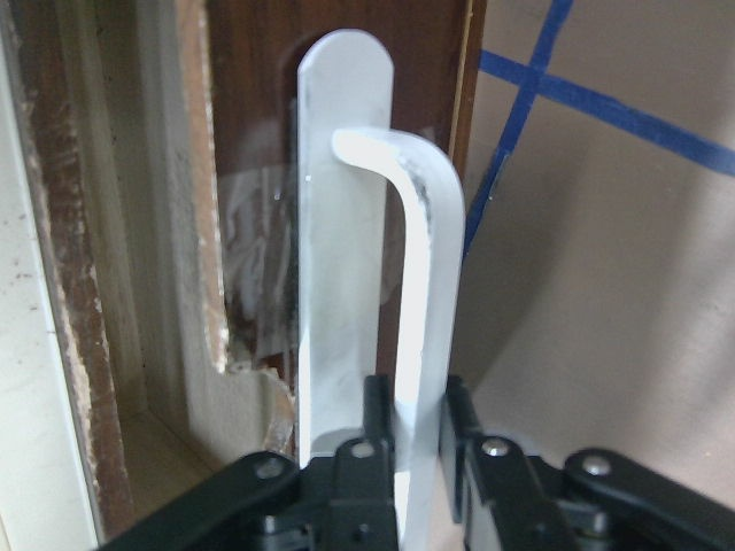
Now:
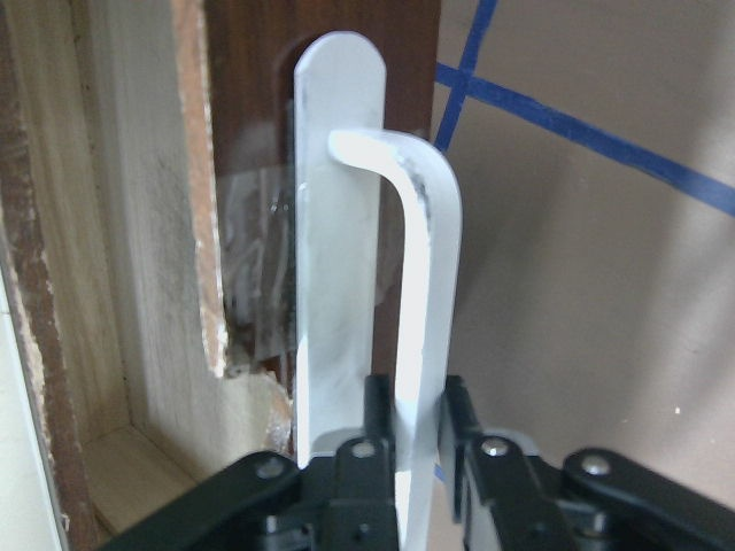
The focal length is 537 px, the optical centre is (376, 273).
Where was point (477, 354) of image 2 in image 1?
[537, 372]
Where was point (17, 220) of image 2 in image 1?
[66, 235]
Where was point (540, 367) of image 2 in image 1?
[609, 390]
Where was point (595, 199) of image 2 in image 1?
[684, 211]
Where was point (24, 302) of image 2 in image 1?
[71, 322]
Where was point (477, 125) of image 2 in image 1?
[547, 127]
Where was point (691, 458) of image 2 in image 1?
out of view
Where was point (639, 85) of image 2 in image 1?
out of view
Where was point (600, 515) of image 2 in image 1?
on the gripper
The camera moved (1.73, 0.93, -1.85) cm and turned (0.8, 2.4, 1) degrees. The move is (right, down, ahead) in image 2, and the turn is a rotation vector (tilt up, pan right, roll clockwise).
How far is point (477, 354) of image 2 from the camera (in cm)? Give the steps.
In image 1: (537, 372)
Lens distortion: small
With the camera's turn undone = (537, 372) rotated by (-0.8, -2.4, -1) degrees = (515, 376)
Disparity in x = 515 − 477 = 38 px
Pixels from centre = 515 − 376 = 139 px
Depth = (focal length × move right − pixels from centre × move ahead) / disparity = (537 × 1.73 − 139 × (-1.85)) / 38 = (929.01 − (-257.15)) / 38 = 1186.16 / 38 = 31.2 cm
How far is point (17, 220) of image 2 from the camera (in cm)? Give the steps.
In image 1: (66, 235)
Lens distortion: small
With the camera's turn undone = (66, 235) rotated by (-0.8, -2.4, -1) degrees = (35, 247)
Disparity in y = 247 − 220 = 27 px
Pixels from centre = 247 − 273 = -26 px
Depth = (focal length × move down − pixels from centre × move ahead) / disparity = (537 × 0.93 − (-26) × (-1.85)) / 27 = (499.41 − 48.1) / 27 = 451.31 / 27 = 16.7 cm
